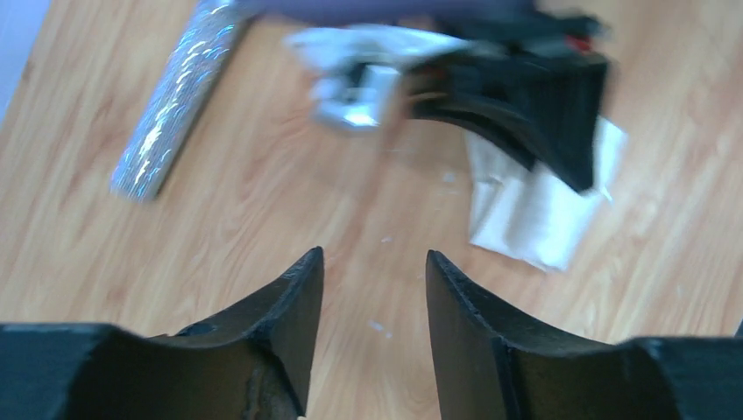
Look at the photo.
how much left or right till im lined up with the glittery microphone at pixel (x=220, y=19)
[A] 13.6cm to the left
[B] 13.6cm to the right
A

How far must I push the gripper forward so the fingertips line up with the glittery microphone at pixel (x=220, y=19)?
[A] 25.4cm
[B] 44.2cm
A

